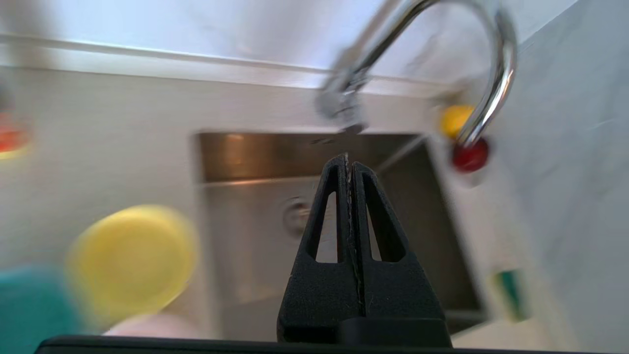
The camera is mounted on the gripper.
Guess how far point [142, 95] is from the lens. No need to be exact. Tell me briefly. Close to 482 mm.
Let me know the depth of point [518, 130]. No need to be exact. Tell me briefly. 670 mm.
Estimate how far from the lens point [183, 62] is. No need to be exact. Tell me briefly. Maybe 482 mm.
What's the camera's distance to point [575, 37]? No need to be exact. Tell me briefly. About 577 mm from the camera.
